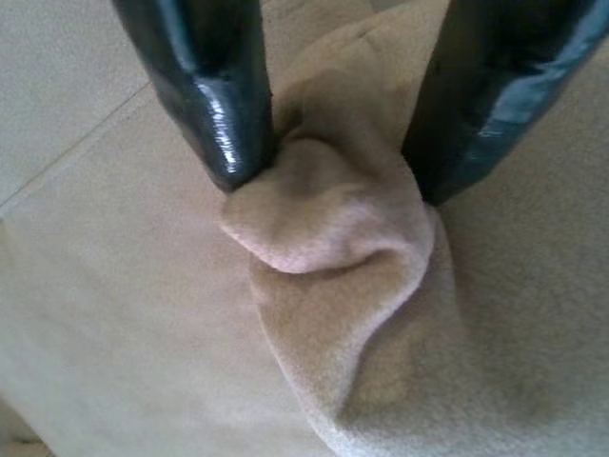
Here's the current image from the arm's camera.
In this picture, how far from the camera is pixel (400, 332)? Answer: Approximately 7.8 cm.
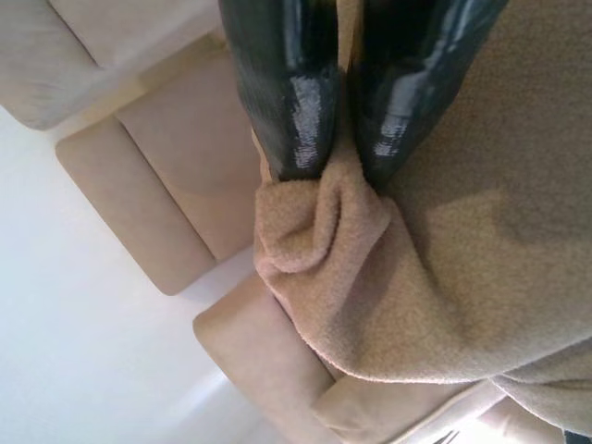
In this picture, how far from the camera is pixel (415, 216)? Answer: Approximately 9.1 cm.
